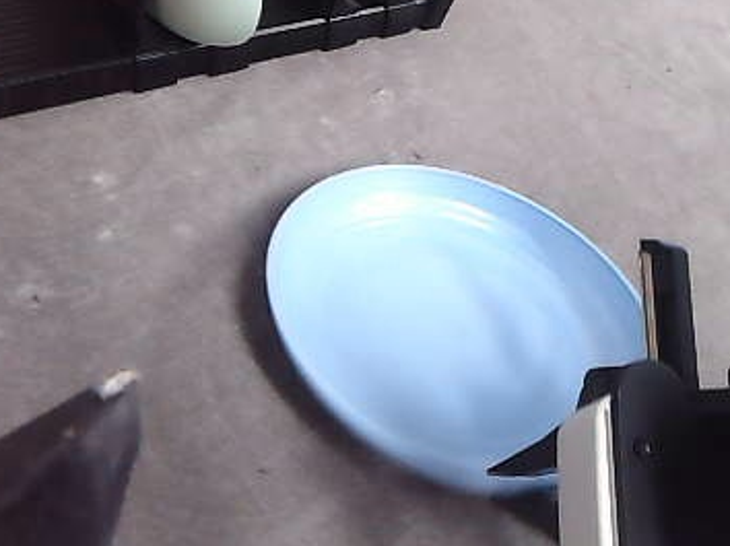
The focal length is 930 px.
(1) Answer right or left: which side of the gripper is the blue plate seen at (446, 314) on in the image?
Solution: left
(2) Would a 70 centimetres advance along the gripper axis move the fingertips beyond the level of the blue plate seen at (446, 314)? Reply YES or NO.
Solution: YES
